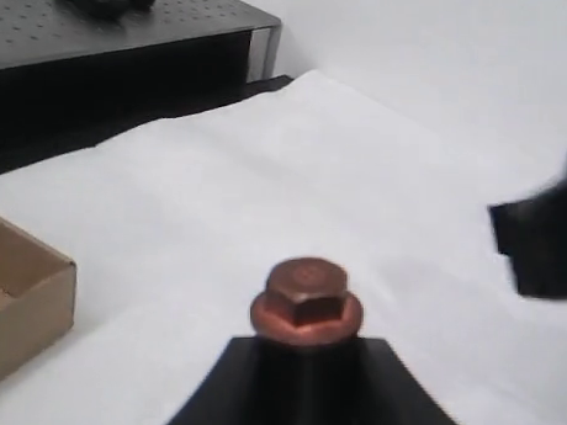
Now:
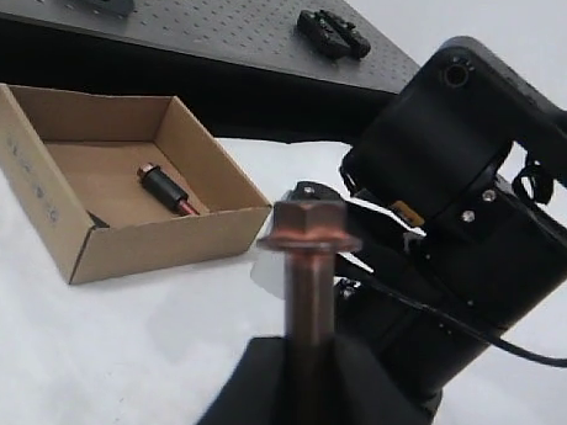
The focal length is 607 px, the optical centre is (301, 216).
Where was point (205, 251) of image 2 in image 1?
[4, 361]
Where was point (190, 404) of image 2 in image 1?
out of view
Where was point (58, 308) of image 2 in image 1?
out of view
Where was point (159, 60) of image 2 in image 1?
out of view
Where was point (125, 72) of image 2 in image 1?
out of view
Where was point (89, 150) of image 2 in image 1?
out of view
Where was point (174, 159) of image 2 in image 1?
out of view
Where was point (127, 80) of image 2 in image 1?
out of view
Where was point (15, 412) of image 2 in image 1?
out of view
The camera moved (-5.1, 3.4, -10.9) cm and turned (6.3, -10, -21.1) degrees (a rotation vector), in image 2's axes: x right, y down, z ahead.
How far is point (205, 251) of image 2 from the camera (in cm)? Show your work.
In image 1: (4, 361)
Lens distortion: small
Without the rotation = (4, 361) rotated by (-6.3, 10, 21.1) degrees = (78, 325)
Shift in x = 78 - 205 = -127 px
Pixels from centre = 78 - 301 = -223 px
Depth = (focal length × move right - pixels from centre × move ahead) / shift = (607 × (-5.1) - (-223) × (-10.9)) / (-127) = (-3095.7 - 2430.7) / (-127) = -5526.4 / (-127) = 43.5 cm
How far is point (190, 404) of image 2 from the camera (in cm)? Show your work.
In image 1: out of view, so can't triangulate
Depth ≈ 34.9 cm
